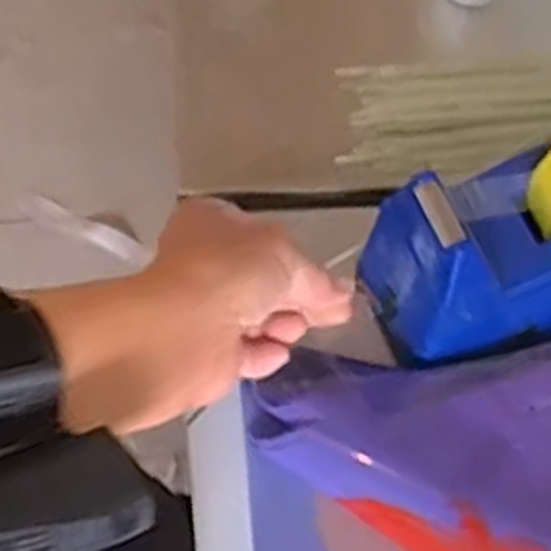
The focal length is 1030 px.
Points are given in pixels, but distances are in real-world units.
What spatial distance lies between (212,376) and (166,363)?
29 millimetres

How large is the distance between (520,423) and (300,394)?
0.319 feet

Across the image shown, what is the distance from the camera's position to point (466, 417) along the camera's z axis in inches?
17.93

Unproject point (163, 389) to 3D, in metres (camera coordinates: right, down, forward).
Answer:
(-0.041, 0.041, 0.369)

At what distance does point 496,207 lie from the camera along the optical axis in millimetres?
449

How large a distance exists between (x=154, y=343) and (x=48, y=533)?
0.274ft

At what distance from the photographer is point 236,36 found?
63.6 centimetres

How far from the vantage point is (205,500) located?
46.4 centimetres

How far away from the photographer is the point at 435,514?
1.441 feet

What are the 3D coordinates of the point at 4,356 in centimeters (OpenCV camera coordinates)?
(-8.5, 2.6, 31.9)

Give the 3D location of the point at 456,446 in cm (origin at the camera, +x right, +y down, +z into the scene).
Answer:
(7.7, 7.3, 44.5)

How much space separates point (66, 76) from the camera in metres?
1.128

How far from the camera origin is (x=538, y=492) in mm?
442

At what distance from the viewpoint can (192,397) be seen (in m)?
0.387

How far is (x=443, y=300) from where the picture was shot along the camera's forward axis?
17.89 inches

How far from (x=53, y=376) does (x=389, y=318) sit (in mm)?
214
